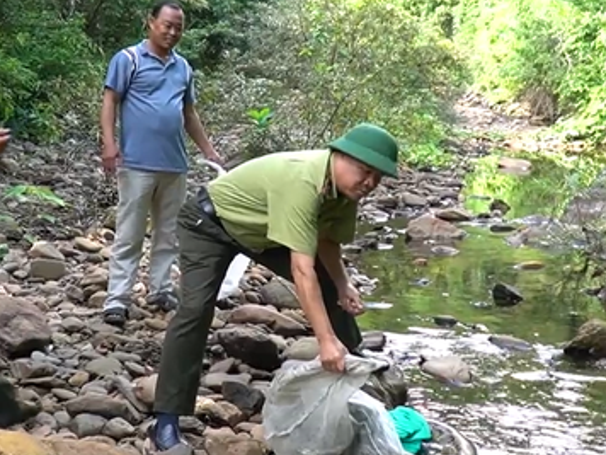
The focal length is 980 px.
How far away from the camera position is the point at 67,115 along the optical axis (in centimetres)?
1232

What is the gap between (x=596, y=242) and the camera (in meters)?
7.93

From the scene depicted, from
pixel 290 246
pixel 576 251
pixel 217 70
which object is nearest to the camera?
pixel 290 246

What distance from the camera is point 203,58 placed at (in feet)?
61.6

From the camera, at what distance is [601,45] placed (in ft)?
64.7

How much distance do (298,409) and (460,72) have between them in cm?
1432

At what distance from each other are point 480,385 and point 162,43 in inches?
103

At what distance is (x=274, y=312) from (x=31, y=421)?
86.7 inches

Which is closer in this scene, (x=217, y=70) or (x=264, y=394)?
(x=264, y=394)

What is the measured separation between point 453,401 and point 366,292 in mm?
2618

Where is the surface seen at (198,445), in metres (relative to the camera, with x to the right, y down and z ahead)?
(-0.42, 0.87, 3.94)

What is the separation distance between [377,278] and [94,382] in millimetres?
4310

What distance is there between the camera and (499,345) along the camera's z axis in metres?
6.50

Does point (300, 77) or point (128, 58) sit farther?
point (300, 77)

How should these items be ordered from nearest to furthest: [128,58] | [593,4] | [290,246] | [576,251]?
[290,246], [128,58], [576,251], [593,4]

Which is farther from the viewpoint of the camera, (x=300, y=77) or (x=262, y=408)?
(x=300, y=77)

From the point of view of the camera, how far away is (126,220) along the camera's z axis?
523 centimetres

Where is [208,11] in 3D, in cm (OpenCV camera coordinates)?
(-181, -414, 1884)

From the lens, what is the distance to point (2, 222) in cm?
737

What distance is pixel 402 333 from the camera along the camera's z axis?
22.0 feet

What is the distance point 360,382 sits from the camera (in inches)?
146

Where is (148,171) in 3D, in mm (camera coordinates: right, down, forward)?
(-809, -295, 5184)

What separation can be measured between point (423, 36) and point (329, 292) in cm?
1225
